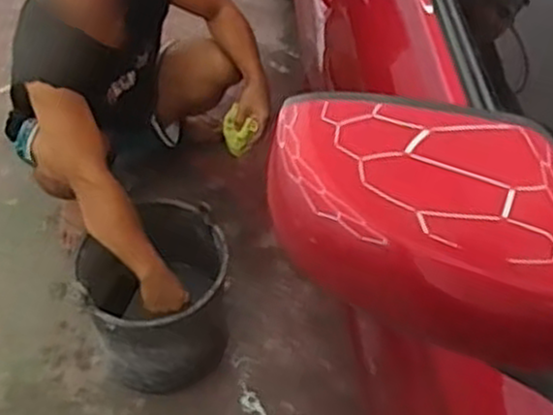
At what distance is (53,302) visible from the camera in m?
1.78

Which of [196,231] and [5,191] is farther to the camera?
[5,191]

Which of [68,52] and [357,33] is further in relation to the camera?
[68,52]

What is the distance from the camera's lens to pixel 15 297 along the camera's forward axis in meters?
1.80

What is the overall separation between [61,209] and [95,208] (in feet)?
1.49

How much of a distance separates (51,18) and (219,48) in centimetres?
44.9

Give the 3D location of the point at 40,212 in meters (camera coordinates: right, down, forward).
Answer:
(-0.612, 0.013, 1.970)

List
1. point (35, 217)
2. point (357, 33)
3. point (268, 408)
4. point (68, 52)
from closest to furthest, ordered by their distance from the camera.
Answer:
point (357, 33), point (68, 52), point (268, 408), point (35, 217)

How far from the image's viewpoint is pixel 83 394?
5.313 feet

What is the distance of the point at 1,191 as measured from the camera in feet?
6.47

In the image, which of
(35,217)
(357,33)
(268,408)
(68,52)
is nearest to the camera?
(357,33)

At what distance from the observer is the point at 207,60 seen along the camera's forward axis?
5.722ft

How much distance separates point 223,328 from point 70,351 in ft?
1.18

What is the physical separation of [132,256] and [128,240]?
32 millimetres

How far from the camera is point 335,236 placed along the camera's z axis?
601 mm

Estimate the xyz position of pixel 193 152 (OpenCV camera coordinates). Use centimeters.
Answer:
(-22.4, -14.8, 204.4)

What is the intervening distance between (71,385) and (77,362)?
78 mm

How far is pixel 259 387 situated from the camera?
65.28 inches

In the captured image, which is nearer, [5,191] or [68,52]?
[68,52]

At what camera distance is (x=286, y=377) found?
167.3cm

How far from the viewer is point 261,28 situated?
244.0 cm

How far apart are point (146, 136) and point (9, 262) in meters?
0.47

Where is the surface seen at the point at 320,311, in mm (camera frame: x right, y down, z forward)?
(96, 229, 1699)
